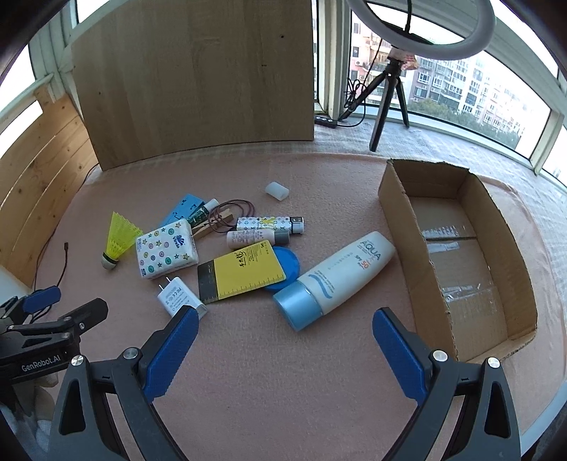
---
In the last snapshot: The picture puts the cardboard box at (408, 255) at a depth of 21.2 centimetres.
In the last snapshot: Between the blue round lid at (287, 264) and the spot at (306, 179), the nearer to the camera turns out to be the blue round lid at (287, 264).
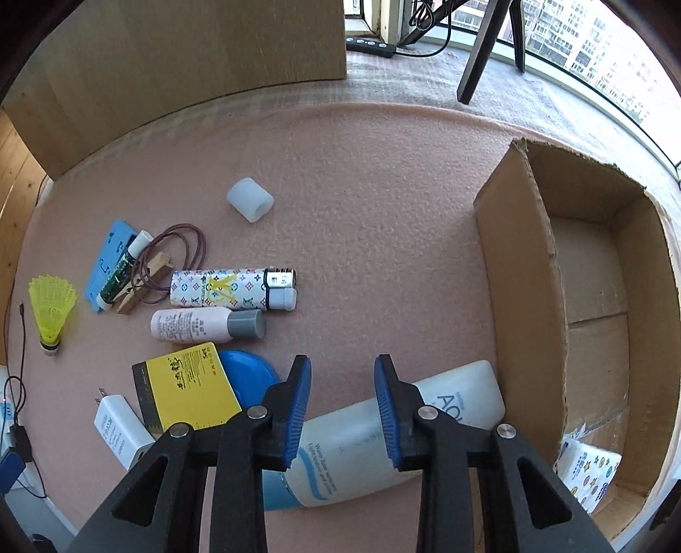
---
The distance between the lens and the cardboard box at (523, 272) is 9.9 centimetres.
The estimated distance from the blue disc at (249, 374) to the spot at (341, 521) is 10.7 centimetres.
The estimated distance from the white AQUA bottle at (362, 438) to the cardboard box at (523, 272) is 10.3 centimetres.
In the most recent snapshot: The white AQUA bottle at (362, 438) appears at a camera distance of 10.1 centimetres.
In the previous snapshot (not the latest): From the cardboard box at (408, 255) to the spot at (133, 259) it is 35.4 centimetres.
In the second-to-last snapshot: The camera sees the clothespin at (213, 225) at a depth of 26.9 centimetres.
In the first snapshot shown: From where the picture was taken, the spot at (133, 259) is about 26.0 centimetres away.
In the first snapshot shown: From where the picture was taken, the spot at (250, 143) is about 38.8 centimetres away.
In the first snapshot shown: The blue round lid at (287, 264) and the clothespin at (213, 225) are 11.3 centimetres apart.
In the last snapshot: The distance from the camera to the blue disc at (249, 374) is 12.3 centimetres.
